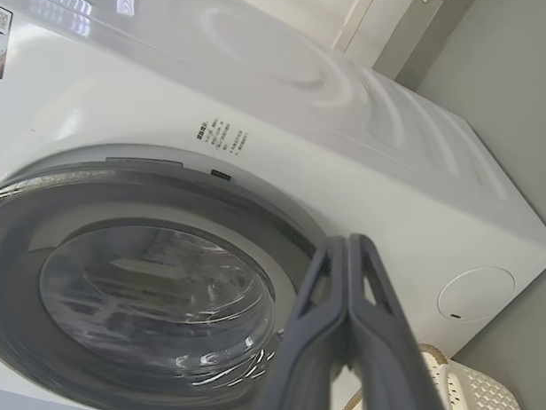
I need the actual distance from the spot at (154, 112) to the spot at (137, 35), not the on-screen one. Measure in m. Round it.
0.08
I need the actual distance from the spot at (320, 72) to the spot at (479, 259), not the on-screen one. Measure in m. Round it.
0.30
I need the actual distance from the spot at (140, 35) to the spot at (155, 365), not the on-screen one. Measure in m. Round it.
0.46
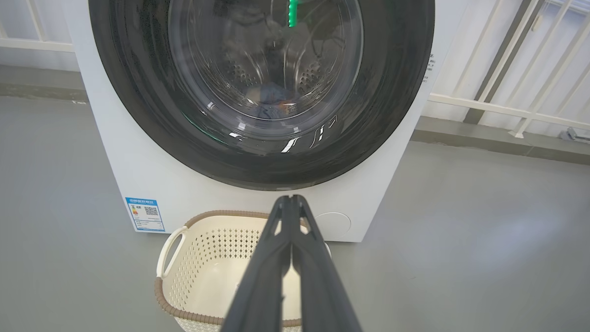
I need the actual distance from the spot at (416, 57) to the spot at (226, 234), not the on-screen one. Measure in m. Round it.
0.49
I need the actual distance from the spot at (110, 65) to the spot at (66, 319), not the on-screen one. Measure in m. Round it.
0.46
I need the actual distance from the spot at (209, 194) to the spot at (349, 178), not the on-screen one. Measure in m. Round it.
0.30
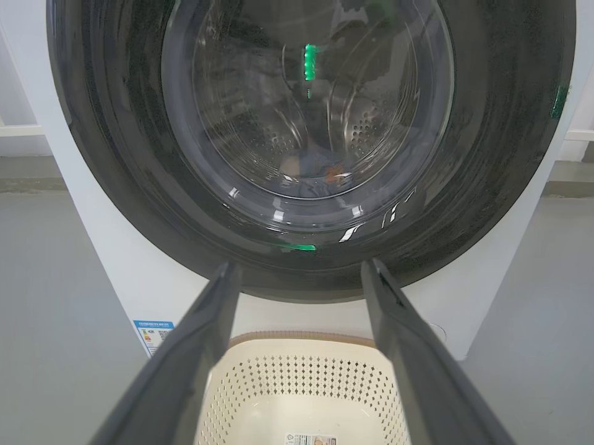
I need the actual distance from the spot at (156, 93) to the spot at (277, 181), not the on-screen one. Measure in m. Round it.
0.16
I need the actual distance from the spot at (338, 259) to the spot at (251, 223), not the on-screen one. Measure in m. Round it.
0.11
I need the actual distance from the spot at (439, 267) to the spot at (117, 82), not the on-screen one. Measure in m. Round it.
0.40
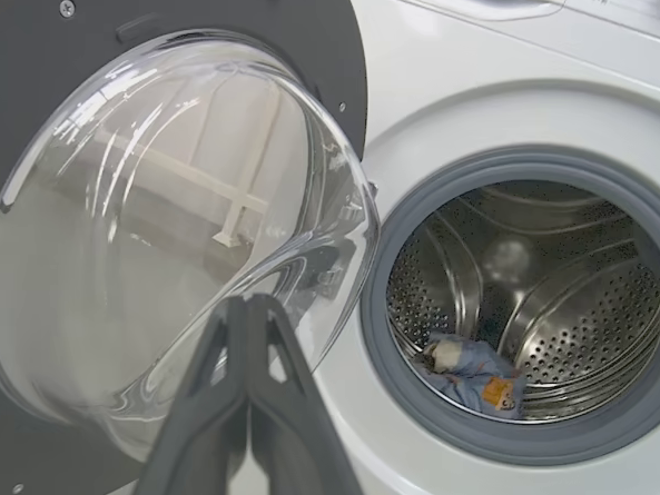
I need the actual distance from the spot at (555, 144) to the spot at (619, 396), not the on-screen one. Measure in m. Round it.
0.26
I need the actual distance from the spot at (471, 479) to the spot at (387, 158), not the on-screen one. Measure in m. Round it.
0.35
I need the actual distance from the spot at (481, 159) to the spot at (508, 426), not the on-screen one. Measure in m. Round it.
0.29
